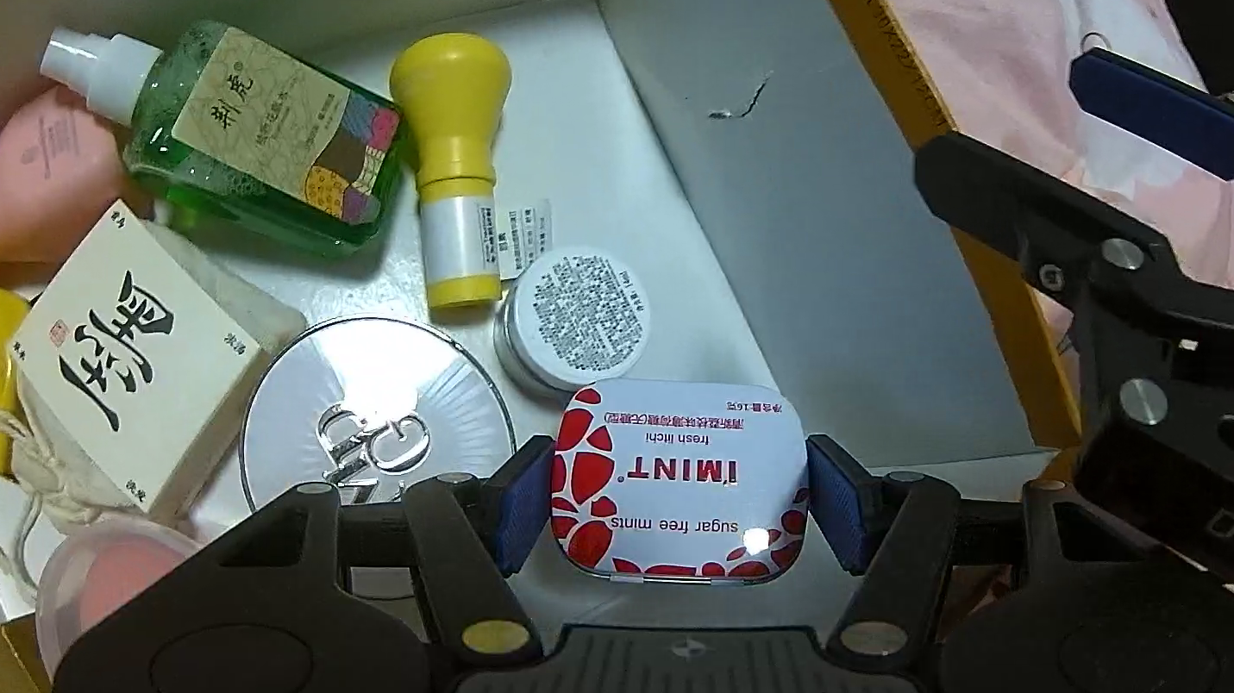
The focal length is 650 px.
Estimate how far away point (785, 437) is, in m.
0.139
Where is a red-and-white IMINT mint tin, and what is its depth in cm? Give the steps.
Pixel: (679, 483)
Opposite edges: (552, 478), (808, 486)
Size in the image = √((808 - 552)² + (486 - 478)²) = 256 px
Physical size ≈ 5.5 cm
Depth = focal length × physical size / size in the image = 650 × 5.5 / 256 = 14.0 cm
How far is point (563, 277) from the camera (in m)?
0.175
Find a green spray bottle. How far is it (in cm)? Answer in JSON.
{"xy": [252, 135], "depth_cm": 13.5}
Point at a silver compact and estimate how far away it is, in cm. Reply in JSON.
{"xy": [372, 415], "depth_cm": 14.7}
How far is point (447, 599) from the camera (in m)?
0.067
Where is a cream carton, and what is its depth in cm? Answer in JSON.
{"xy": [137, 371], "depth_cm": 11.8}
